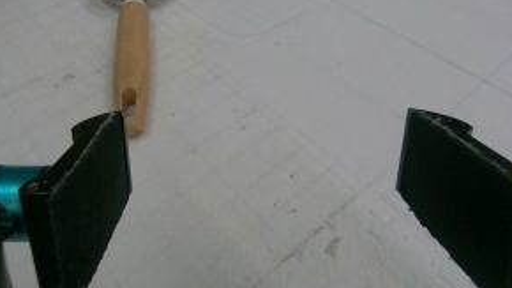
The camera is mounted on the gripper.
the wooden handle at (x=131, y=45) width estimate:
2 cm
